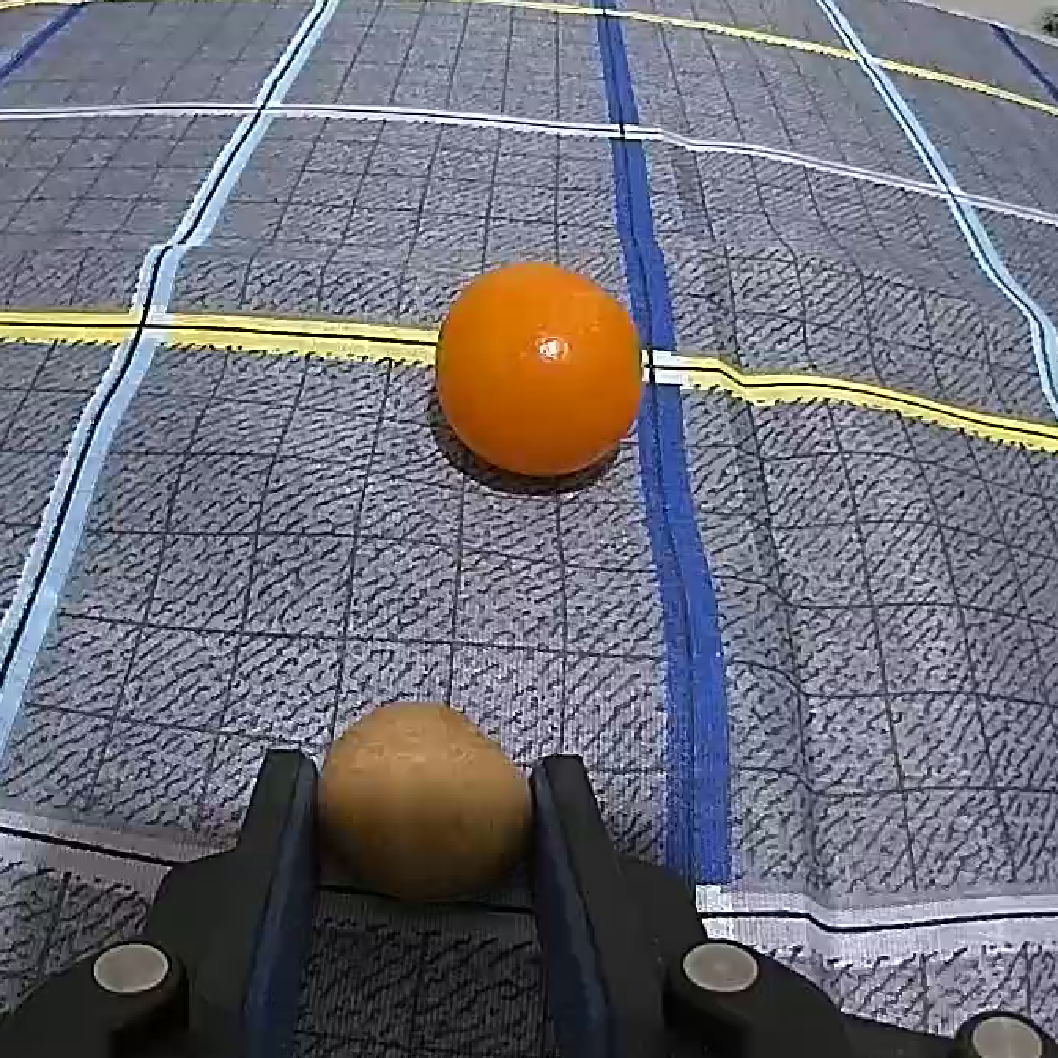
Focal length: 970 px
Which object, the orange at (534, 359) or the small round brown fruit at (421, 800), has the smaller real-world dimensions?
The small round brown fruit

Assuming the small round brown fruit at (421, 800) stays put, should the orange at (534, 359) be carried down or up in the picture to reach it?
Down

